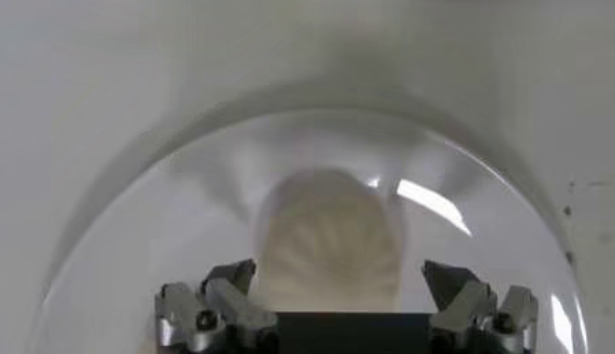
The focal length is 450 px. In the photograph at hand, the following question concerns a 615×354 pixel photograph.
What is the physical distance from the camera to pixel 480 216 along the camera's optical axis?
9.94 inches

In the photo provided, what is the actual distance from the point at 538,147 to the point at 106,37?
10.33 inches

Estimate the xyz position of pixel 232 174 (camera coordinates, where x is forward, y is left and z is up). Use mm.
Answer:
(236, 39, 1)

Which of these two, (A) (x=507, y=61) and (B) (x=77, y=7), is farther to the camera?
(A) (x=507, y=61)

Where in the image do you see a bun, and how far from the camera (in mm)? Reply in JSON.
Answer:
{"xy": [328, 246], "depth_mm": 253}

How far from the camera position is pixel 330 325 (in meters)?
0.160

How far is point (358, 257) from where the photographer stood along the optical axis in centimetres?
25.5

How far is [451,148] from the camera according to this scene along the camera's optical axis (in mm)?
242

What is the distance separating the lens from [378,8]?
0.852ft

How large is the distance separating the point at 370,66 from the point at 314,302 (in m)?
0.139

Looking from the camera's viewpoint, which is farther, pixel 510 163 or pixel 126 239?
pixel 510 163

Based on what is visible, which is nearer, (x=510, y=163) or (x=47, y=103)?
(x=47, y=103)

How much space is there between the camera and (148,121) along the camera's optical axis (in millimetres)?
250

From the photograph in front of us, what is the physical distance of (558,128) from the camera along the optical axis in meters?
0.275

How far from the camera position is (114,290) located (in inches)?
9.28

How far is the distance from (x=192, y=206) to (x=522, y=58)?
0.215 meters

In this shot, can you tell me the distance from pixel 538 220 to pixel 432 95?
0.094 m

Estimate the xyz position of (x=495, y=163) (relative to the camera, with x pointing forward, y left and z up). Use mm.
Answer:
(271, -115, 8)
